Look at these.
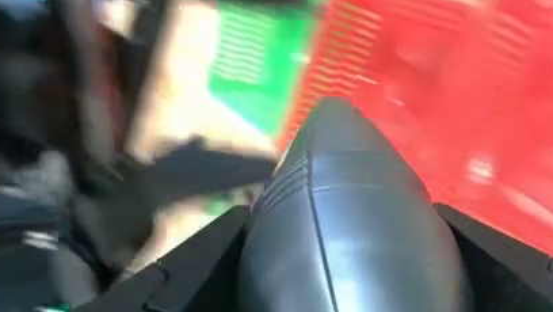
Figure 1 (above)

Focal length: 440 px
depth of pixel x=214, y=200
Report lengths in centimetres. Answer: 16.4
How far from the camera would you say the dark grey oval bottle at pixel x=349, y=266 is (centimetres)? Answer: 7.1
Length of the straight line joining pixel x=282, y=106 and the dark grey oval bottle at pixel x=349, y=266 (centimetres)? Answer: 36.3
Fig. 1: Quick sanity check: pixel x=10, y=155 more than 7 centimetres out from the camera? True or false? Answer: True
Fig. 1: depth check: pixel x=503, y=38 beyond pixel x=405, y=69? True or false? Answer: False
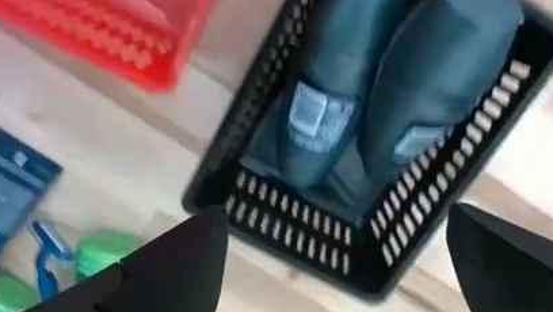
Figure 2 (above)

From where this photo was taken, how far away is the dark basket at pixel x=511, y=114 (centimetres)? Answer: 18.3
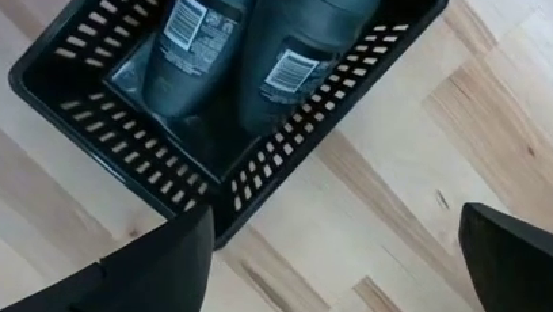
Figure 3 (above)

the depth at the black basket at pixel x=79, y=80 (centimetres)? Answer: 21.3
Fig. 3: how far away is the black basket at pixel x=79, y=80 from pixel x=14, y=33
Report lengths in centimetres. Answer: 5.2
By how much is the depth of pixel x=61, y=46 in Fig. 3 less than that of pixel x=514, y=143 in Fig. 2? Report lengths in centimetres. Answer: 5.4
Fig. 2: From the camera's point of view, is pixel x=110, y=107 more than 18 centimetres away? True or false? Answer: True
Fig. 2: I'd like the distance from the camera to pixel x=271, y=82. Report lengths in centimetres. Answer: 21.4
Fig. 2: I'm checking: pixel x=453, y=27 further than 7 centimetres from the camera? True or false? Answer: True
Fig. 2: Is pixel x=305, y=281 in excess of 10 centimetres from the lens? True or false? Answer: True
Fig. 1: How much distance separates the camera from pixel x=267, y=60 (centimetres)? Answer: 43.9
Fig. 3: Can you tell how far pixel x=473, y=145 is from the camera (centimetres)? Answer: 25.0
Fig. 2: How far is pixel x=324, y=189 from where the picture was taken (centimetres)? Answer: 25.7
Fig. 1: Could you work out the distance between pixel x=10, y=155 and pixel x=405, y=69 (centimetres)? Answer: 26.4
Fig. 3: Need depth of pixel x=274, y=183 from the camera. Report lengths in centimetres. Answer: 19.1
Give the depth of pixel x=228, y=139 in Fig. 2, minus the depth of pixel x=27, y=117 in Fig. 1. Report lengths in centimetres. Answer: 4.4
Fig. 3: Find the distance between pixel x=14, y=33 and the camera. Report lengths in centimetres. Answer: 23.2
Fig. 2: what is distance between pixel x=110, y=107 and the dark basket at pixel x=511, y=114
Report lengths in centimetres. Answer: 20.9
